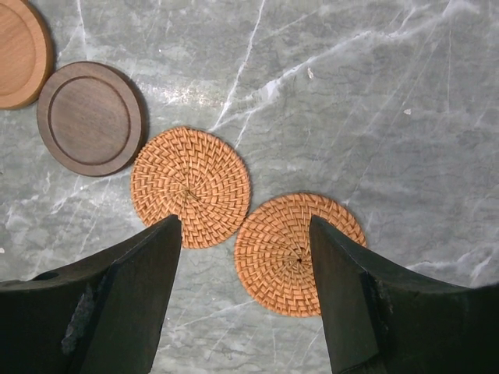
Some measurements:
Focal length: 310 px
Question: Right or left: which way to slide the gripper toward the wooden coaster at 90,113?
Answer: Left.

Question: Is the brown coaster at 273,259 less than 6.5 centimetres away from the gripper tips or not? Reply YES or NO.
Answer: NO.

Question: How far ahead along the tool axis is the wooden coaster at 90,113 from the TCP? Give it in centimeters. A rough figure will do.
Answer: 12 centimetres.

